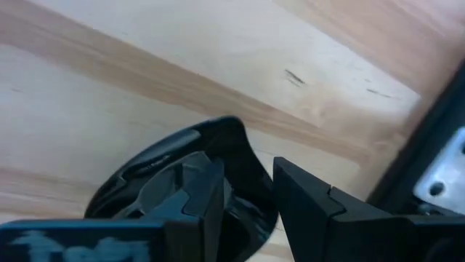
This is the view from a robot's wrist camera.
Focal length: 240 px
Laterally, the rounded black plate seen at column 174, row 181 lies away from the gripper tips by 0.04 meters to the left.
